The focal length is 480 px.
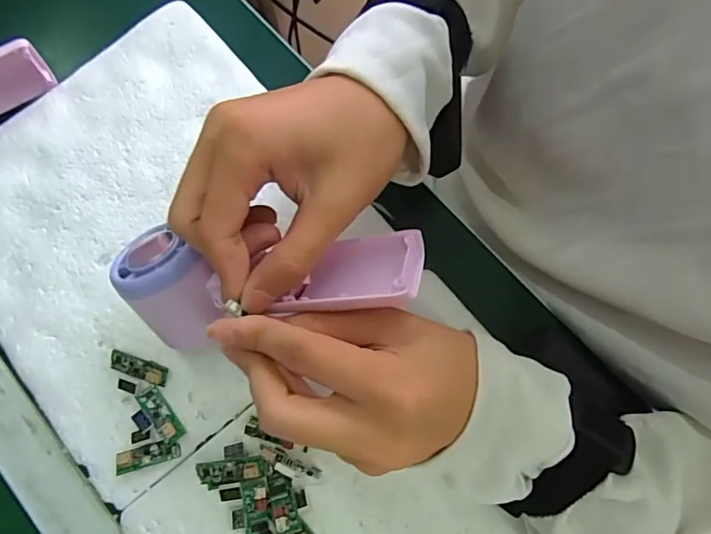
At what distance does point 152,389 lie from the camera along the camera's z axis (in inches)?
11.25

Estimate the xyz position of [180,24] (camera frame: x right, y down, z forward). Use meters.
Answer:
(-0.132, -0.177, 0.362)

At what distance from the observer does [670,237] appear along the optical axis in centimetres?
24.5

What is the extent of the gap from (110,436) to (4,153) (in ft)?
0.713

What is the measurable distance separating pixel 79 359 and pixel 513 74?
0.311m

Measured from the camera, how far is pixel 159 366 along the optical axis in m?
0.287

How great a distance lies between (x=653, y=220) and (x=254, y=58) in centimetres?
27.7

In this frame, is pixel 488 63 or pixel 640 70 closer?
pixel 640 70

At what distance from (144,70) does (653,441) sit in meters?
0.387

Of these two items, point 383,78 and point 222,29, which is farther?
point 222,29

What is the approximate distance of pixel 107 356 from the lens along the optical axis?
0.962 feet

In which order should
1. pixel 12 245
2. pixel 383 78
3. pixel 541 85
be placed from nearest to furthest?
pixel 383 78 < pixel 541 85 < pixel 12 245

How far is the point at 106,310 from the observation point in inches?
11.84

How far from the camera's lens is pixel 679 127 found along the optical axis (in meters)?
0.229

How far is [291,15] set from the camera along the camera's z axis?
0.464m

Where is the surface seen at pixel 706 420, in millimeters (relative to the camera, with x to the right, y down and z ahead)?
(169, 76, 251)

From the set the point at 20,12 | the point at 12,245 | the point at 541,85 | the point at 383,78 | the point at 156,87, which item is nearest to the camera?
the point at 383,78

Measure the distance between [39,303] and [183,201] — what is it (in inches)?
6.66

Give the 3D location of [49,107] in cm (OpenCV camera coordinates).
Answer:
(-22.4, -11.6, 34.0)

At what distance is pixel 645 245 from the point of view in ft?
0.853

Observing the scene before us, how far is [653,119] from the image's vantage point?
24.1cm

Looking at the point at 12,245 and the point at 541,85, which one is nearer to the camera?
the point at 541,85

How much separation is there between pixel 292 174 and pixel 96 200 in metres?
0.187
